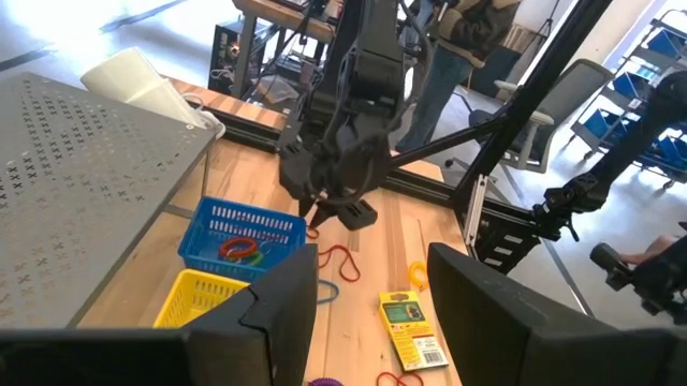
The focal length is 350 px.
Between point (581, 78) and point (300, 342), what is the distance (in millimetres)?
2781

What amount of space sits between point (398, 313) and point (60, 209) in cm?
41.6

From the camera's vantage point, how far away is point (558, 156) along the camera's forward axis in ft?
13.139

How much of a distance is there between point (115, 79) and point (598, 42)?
15.583ft

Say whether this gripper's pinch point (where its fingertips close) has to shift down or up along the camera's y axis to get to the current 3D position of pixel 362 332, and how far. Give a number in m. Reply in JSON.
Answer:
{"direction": "down", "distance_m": 0.168}

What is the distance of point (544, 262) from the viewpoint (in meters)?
2.428

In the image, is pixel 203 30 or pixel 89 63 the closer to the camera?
pixel 89 63

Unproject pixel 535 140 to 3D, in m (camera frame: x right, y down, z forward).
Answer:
(1.297, -0.379, 2.366)

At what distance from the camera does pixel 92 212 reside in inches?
11.54

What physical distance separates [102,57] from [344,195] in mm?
2737

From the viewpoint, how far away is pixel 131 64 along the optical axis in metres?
0.474

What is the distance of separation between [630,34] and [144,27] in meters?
4.862

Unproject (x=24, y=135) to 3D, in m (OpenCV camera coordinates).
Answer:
(-0.313, -0.059, 0.334)

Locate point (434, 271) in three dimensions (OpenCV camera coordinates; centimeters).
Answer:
(2.6, 2.2, 10.1)

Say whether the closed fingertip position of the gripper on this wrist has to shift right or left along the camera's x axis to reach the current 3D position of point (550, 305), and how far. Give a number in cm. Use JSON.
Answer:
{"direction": "right", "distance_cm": 2.9}

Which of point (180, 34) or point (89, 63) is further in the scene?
point (180, 34)

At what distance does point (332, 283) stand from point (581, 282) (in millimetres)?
2540

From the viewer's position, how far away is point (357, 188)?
0.406 meters

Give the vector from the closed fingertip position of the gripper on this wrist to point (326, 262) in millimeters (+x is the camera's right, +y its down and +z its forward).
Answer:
(-40, 85, 442)

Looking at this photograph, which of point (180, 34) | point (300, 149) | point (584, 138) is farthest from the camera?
point (584, 138)

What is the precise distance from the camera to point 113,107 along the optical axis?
412mm

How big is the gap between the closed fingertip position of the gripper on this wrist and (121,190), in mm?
306

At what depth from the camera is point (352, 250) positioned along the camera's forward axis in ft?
1.942

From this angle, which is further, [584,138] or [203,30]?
[584,138]

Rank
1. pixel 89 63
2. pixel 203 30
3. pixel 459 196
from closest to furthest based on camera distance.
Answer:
pixel 459 196, pixel 89 63, pixel 203 30

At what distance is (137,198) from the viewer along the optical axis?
12.66 inches

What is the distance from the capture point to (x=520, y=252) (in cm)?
86.2
